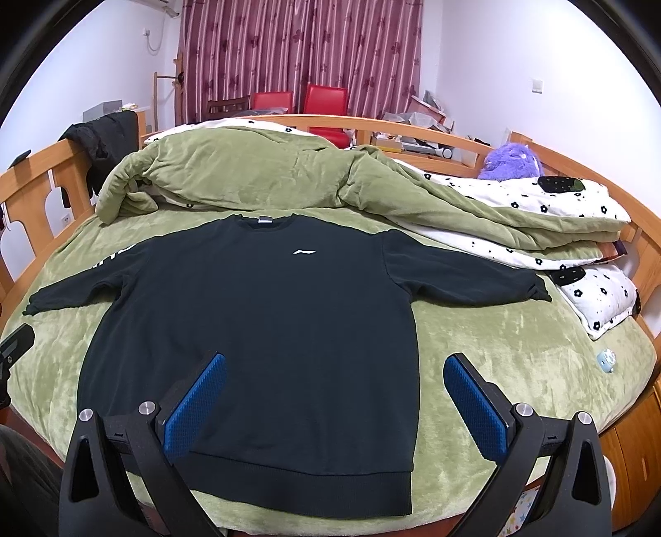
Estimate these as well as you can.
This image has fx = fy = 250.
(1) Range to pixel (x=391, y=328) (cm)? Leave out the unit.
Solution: 39.2
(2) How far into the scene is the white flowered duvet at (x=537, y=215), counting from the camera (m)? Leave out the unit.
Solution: 0.566
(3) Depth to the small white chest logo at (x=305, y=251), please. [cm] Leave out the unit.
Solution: 55.3
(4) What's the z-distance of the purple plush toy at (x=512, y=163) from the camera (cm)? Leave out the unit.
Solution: 90.9
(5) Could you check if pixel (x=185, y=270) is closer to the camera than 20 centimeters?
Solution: no
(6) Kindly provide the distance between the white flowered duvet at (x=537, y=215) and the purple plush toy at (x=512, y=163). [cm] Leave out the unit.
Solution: 56.1
